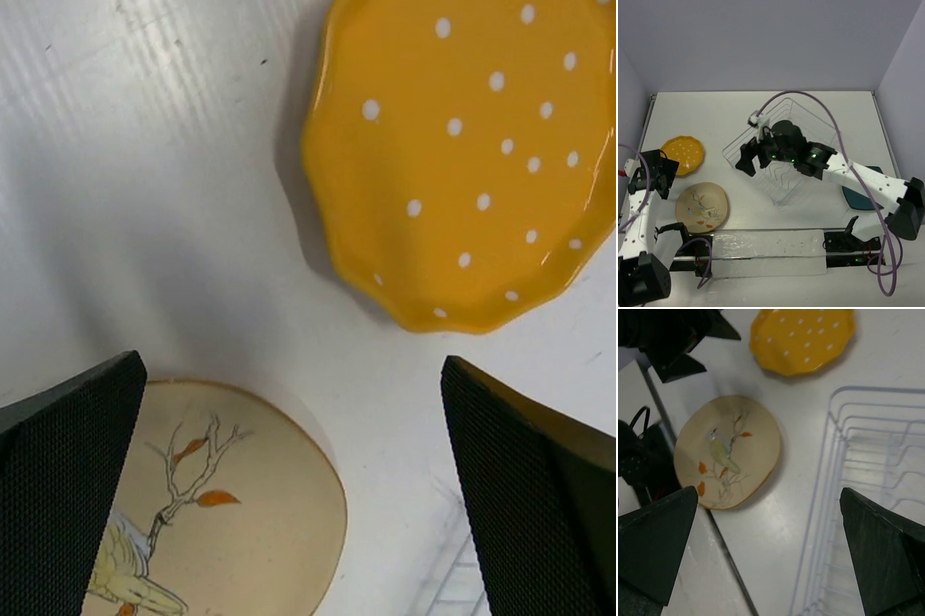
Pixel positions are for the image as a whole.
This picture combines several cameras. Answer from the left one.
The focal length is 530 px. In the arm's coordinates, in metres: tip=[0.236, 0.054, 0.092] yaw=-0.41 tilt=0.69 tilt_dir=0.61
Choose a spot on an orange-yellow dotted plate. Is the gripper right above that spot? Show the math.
Orange-yellow dotted plate: pixel (486, 149)
Where the gripper would land: (219, 283)
Gap right in the picture: about 0.128 m
Gap up in the picture: about 0.056 m
Picture right, in the arm's axes = (cos(yaw), sin(yaw)) = (cos(-0.41), sin(-0.41)) = (0.917, -0.399)
Picture up, in the arm's axes = (-sin(yaw), cos(yaw)) = (0.399, 0.917)
Move = gap right * picture right + gap up * picture up = 0.128 * (0.917, -0.399) + 0.056 * (0.399, 0.917) = (0.140, 0.000) m
New position = tip + move = (0.236, 0.054) + (0.140, 0.000) = (0.376, 0.054) m
Length of the move = sqrt(0.140^2 + 0.000^2) = 0.140 m
Lined up (within 0.02 m)? 0.140 >= 0.02, so no
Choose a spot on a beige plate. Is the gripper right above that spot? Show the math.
Beige plate: pixel (232, 509)
Where the gripper would land: (219, 283)
Gap right in the picture: about 0.001 m
Gap up in the picture: about -0.115 m
Picture right, in the arm's axes = (cos(yaw), sin(yaw)) = (cos(-0.41), sin(-0.41)) = (0.917, -0.399)
Picture up, in the arm's axes = (-sin(yaw), cos(yaw)) = (0.399, 0.917)
Move = gap right * picture right + gap up * picture up = 0.001 * (0.917, -0.399) + (-0.115) * (0.399, 0.917) = (-0.045, -0.106) m
New position = tip + move = (0.236, 0.054) + (-0.045, -0.106) = (0.191, -0.052) m
Length of the move = sqrt((-0.045)^2 + (-0.106)^2) = 0.115 m
Lined up (within 0.02 m)? 0.115 >= 0.02, so no
